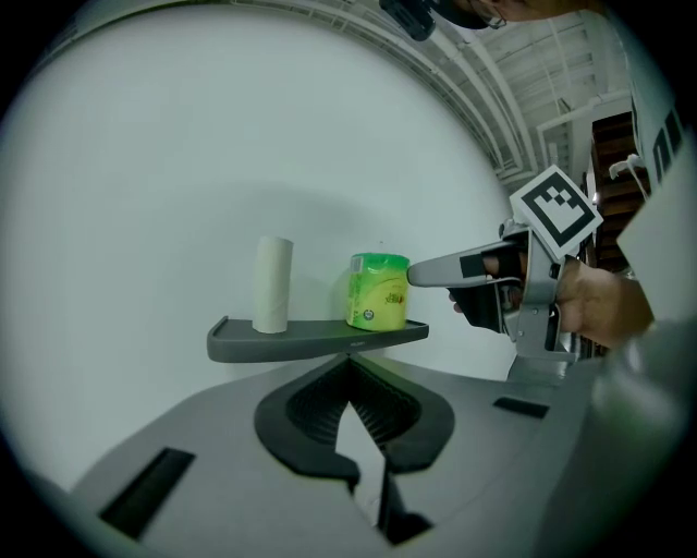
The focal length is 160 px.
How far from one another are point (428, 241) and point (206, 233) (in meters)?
0.45

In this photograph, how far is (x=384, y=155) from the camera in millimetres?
335

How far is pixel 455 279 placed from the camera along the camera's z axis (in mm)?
133

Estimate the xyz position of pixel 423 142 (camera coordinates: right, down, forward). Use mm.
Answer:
(253, -450, 430)

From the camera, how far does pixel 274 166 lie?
0.22 metres

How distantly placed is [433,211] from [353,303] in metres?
0.37

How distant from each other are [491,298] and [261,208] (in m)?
0.33

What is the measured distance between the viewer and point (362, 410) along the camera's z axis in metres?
0.09

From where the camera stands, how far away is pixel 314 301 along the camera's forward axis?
0.808ft

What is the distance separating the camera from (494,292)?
15.4 centimetres

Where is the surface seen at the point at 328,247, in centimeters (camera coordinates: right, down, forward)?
(-3.1, -4.6, 26.1)

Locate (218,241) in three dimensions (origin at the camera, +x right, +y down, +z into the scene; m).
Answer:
(-0.171, -0.047, 0.183)

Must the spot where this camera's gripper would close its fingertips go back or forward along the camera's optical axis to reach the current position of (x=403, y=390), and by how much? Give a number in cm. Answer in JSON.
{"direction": "back", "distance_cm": 4.9}

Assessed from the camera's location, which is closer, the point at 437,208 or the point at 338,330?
the point at 338,330

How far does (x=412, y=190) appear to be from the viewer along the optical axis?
0.37 metres

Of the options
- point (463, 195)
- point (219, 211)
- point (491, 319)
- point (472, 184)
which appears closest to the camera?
point (491, 319)

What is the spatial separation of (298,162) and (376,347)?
30.2 cm

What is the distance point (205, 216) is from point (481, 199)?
1035mm

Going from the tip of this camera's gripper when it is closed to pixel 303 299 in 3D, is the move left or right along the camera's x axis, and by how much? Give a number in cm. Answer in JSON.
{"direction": "left", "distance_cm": 7.4}

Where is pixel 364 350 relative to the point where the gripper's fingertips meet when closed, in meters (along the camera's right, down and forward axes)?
(0.011, 0.029, 0.063)

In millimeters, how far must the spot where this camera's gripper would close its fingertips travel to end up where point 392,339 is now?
101

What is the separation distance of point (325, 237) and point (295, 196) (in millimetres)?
79

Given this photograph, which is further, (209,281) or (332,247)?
(332,247)

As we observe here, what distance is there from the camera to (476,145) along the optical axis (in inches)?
32.63

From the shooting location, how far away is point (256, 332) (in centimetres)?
14.8

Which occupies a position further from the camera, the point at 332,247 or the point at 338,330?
the point at 332,247

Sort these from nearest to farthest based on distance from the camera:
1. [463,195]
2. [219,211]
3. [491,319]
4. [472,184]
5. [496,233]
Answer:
[491,319], [219,211], [463,195], [472,184], [496,233]
